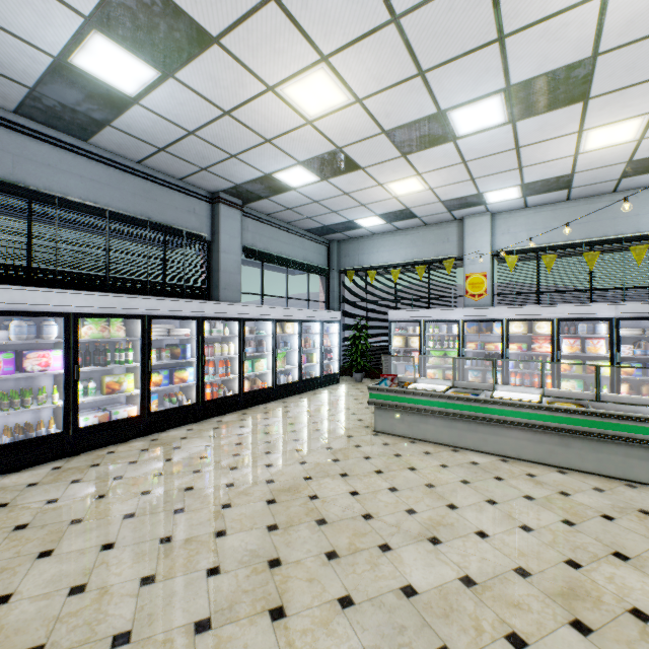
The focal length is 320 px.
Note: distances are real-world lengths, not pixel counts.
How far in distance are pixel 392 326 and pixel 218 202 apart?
5.95m

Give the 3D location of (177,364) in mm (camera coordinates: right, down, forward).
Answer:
(-2946, 805, 6523)

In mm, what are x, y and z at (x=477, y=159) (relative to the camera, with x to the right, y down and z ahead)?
(2930, -3164, 6230)

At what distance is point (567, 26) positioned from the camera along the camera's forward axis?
348 cm

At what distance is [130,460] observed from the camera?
4.35 meters

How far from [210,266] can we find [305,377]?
4.08 meters

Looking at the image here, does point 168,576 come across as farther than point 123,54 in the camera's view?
No

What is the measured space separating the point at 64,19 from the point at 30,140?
2.49 m

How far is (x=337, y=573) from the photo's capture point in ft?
7.73

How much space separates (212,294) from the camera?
25.5ft

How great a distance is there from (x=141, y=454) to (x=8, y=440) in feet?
4.91

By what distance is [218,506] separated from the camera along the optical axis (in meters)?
3.24

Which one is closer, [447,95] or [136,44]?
[136,44]

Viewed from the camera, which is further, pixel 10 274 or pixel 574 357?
pixel 574 357

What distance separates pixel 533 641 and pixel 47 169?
784cm

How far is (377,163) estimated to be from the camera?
6.38 metres

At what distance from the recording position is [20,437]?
411cm

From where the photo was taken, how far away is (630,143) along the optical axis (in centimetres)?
568

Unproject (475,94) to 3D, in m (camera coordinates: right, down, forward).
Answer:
(2.08, -3.18, 4.49)

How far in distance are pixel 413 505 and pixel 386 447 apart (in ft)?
5.13

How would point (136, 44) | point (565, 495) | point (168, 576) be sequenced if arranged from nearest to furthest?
point (168, 576)
point (565, 495)
point (136, 44)

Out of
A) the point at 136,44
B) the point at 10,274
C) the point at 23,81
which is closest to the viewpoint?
the point at 136,44

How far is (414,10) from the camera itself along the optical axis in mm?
3299
